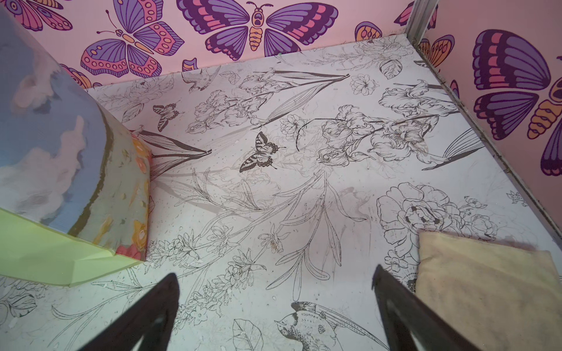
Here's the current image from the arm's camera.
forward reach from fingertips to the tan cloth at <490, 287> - 0.080 m.
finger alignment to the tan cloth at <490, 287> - Right: 0.233 m, down: 0.113 m.
